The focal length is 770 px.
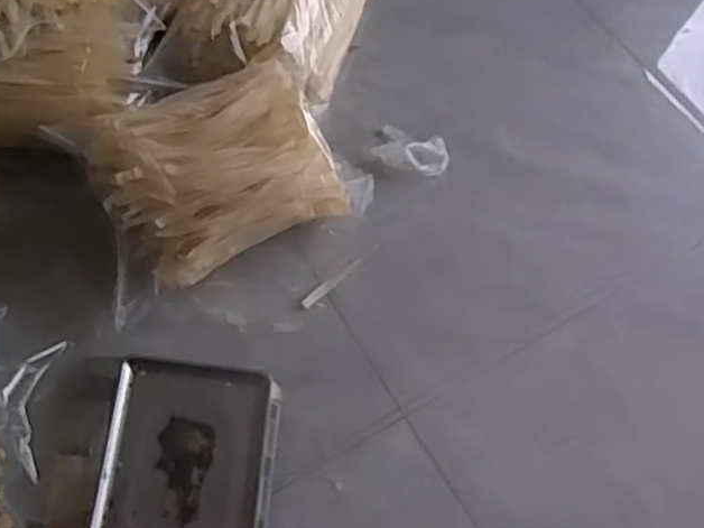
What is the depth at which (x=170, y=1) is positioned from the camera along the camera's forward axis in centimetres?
140.7

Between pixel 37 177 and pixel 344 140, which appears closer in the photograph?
pixel 37 177

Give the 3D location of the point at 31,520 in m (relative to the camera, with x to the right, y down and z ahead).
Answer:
(-0.496, 0.398, 1.163)

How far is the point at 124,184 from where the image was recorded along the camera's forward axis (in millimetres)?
1203

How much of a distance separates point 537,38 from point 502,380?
28.04 inches

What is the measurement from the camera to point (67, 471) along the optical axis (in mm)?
1208

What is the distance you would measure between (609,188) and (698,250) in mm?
207

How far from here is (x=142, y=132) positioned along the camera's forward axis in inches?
47.19

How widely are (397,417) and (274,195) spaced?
42.2cm

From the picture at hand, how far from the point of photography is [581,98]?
1.527 m

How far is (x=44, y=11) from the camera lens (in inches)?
50.11

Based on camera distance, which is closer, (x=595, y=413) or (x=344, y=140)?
(x=595, y=413)

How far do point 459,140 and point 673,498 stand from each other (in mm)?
678

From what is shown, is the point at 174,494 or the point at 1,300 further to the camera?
the point at 1,300

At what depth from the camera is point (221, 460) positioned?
1.184 meters

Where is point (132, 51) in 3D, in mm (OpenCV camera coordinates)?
(-407, -397, 1355)

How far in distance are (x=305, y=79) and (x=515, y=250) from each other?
0.489 meters

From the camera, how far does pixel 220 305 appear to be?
1.363 m

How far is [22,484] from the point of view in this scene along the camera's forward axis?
1184mm

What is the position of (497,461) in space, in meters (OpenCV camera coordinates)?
(0.222, 0.312, 1.340)

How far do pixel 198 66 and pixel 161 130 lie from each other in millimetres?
246

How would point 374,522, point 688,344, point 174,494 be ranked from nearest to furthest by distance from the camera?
point 174,494
point 374,522
point 688,344

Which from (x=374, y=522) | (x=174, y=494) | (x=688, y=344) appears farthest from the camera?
(x=688, y=344)
